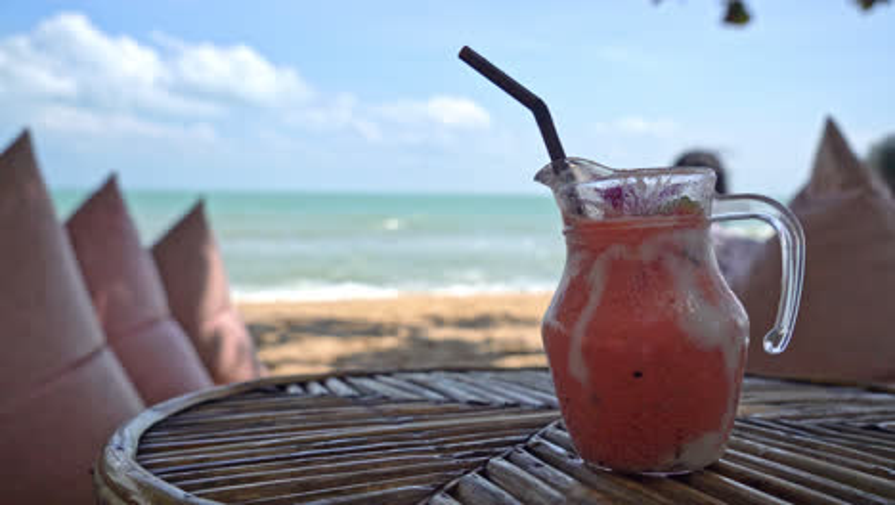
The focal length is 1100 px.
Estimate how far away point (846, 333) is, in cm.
85.7
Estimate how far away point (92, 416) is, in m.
0.714
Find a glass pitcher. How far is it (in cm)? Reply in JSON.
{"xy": [654, 312], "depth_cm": 57.0}
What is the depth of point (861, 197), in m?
0.880
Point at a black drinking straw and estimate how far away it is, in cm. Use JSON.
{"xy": [521, 98], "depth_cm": 60.1}
